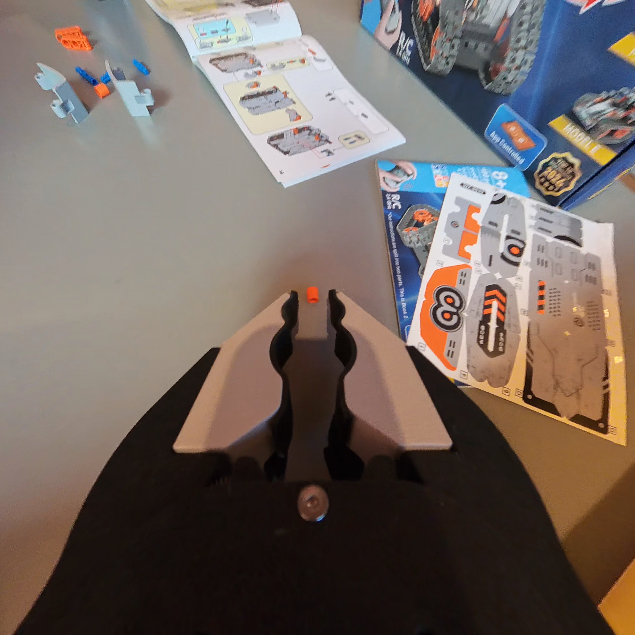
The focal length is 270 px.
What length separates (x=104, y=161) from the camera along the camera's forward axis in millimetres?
203

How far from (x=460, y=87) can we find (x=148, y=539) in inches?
13.97

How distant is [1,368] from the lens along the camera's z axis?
0.14 m

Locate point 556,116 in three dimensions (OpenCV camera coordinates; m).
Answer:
(0.172, -0.144, 0.191)

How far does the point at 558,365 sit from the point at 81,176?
35.0 cm

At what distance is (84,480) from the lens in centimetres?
12.6

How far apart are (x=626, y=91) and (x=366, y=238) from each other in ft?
0.56

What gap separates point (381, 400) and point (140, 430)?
64mm

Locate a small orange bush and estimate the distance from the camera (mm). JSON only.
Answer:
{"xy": [312, 294], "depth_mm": 168}

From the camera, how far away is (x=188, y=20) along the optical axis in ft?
0.85

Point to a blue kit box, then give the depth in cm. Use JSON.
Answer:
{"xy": [515, 68], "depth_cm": 20.0}

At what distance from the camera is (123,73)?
9.67 inches

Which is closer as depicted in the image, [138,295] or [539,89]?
[138,295]

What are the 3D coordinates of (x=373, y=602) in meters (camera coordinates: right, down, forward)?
(0.008, 0.042, 0.039)

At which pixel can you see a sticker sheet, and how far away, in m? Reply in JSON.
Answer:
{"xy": [515, 309], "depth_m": 0.177}

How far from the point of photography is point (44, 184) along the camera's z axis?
0.625 feet

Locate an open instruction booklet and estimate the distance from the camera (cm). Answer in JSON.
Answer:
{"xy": [292, 103], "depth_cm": 24.4}

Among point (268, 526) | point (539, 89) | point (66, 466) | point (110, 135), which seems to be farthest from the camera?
point (110, 135)

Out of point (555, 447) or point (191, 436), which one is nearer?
point (191, 436)

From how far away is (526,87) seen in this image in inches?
7.87

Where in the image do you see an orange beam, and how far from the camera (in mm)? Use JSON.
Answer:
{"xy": [73, 38], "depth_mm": 249}

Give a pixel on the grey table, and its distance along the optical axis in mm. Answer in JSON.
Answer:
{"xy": [137, 240], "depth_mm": 179}

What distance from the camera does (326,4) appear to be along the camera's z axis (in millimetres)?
328
